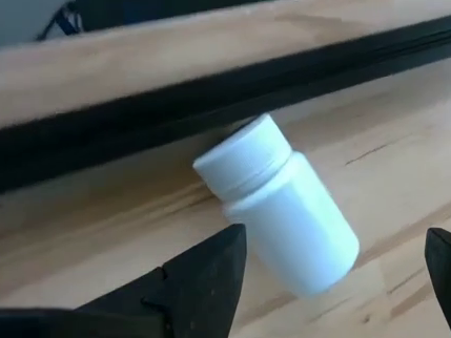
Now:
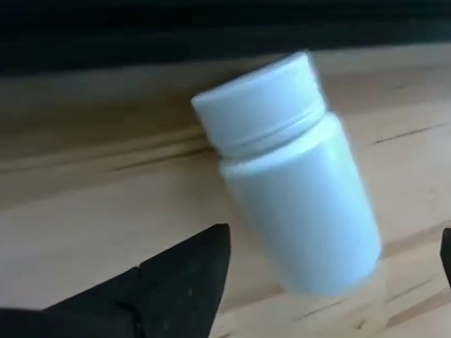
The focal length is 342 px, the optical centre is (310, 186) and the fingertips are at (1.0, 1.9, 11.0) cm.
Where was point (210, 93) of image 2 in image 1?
[204, 158]
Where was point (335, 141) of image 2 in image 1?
[303, 174]
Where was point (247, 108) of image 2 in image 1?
[232, 163]
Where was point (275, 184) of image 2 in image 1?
[263, 215]
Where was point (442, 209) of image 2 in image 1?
[418, 206]
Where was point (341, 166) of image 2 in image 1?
[311, 192]
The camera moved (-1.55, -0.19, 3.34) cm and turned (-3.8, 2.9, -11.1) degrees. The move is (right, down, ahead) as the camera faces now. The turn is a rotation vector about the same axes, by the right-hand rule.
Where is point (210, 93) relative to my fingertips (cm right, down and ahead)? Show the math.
Same point in image 1: (204, 158)
Lens distortion: small
Corrected for the turn = (204, 158) rotated by (3.8, -2.9, 11.1) degrees = (194, 112)
Shift in y = 112 - 93 = 19 px
Pixels from centre = 112 - 186 = -74 px
Depth = (focal length * move down - pixels from centre * move ahead) / shift = (342 * (-0.19) - (-74) * 3.34) / 19 = (-64.98 - (-247.16)) / 19 = 182.18 / 19 = 9.6 cm
Right of the camera = (x - centre x) * depth / focal length = (210 - 310) * 9.6 / 342 = -2.8 cm
Down from the camera = (y - centre y) * depth / focal length = (93 - 186) * 9.6 / 342 = -2.6 cm
Offset = (right, down, depth) - fingertips = (-2.8, -2.6, 9.6) - (1.0, 1.9, 11.0) = (-3.8, -4.5, -1.4) cm
Is that point where the fingertips would close? no
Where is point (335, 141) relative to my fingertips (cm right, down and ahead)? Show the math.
Same point in image 1: (303, 174)
Lens distortion: small
Corrected for the turn = (303, 174) rotated by (3.8, -2.9, 11.1) degrees = (290, 148)
Shift in x = 290 - 335 = -45 px
Pixels from centre = 290 - 310 = -20 px
Depth = (focal length * move right - pixels from centre * move ahead) / shift = (342 * (-1.55) - (-20) * 3.34) / (-45) = (-530.1 - (-66.8)) / (-45) = -463.3 / (-45) = 10.3 cm
Right of the camera = (x - centre x) * depth / focal length = (335 - 310) * 10.3 / 342 = 0.8 cm
Down from the camera = (y - centre y) * depth / focal length = (141 - 186) * 10.3 / 342 = -1.4 cm
Offset = (right, down, depth) - fingertips = (0.8, -1.4, 10.3) - (1.0, 1.9, 11.0) = (-0.2, -3.3, -0.7) cm
Is that point where the fingertips would close? no
